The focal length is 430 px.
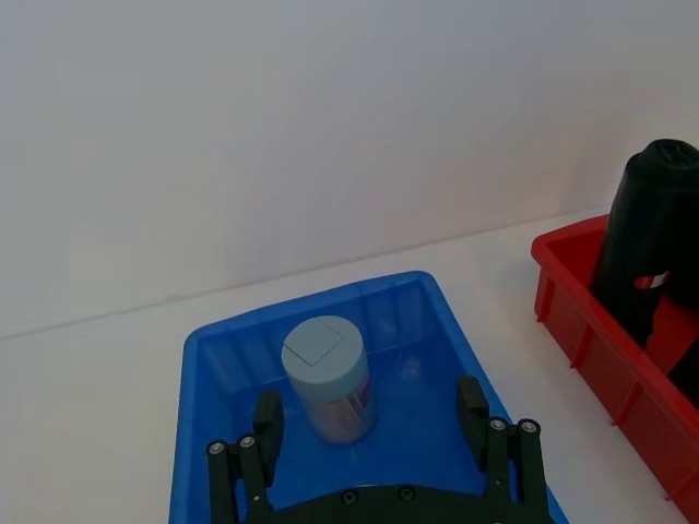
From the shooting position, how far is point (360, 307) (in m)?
0.31

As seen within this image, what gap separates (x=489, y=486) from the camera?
0.14 m

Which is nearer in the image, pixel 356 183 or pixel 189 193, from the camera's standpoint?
pixel 189 193

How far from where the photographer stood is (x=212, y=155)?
342 mm

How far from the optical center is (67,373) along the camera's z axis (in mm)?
378

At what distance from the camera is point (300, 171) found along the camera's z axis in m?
0.37

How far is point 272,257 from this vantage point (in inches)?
16.39

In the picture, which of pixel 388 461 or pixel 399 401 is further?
pixel 399 401

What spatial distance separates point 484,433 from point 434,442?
14.6 cm

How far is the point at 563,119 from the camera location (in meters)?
0.38

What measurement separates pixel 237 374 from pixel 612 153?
0.40m

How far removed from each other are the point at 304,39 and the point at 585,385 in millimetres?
318

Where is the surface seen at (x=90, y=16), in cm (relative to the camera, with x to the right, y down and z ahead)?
(-16.6, -15.2, 27.0)

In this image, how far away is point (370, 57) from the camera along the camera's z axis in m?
0.32

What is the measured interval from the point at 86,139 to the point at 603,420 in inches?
16.37

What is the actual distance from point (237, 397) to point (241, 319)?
0.07 m

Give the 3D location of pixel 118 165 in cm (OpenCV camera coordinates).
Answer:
(-18.1, -7.0, 33.2)

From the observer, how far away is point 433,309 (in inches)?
11.43

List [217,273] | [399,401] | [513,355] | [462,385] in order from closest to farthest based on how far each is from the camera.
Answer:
[462,385] < [399,401] < [513,355] < [217,273]

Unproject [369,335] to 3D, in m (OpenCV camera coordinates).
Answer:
(0.014, 0.061, 0.330)

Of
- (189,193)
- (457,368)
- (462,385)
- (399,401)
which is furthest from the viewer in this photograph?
(189,193)

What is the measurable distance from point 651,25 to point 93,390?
0.55 meters

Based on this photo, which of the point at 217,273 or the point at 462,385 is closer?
the point at 462,385
